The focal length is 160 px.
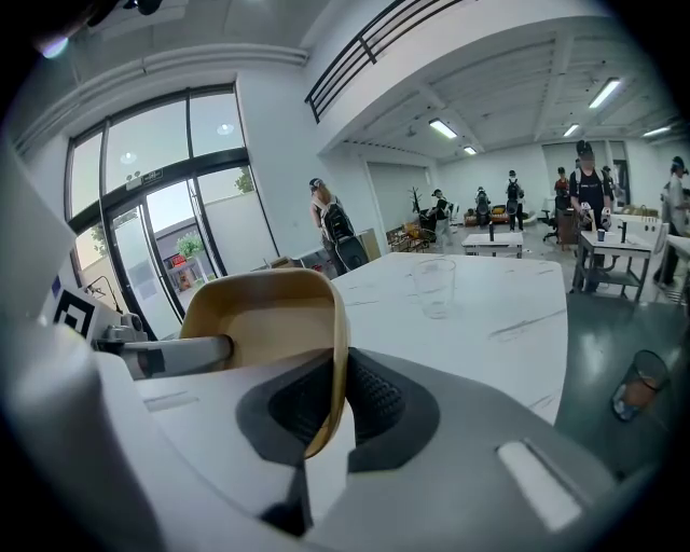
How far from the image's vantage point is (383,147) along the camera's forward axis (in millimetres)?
3552

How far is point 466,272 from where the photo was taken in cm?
40.6

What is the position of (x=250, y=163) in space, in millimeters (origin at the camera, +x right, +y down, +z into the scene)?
(-1634, -1885, 2268)

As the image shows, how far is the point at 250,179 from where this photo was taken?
2.391 m

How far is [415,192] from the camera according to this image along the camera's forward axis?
4.033 m

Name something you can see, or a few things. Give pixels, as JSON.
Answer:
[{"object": "glass", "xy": [432, 287]}]

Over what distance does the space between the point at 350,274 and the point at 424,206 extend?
517.5cm

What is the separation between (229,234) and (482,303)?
3.052m

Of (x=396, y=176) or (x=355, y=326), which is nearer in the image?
(x=355, y=326)

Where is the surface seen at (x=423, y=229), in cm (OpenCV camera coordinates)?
(191.7, -107.5, 373.8)

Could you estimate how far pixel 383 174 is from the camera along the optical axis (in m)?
3.817

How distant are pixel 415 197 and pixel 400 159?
1.266 metres

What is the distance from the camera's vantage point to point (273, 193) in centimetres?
241.7

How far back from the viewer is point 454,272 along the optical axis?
262 mm

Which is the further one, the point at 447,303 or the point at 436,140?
the point at 436,140

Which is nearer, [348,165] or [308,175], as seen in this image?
[308,175]

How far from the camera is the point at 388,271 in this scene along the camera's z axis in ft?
1.997

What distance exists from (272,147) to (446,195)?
5.431 m
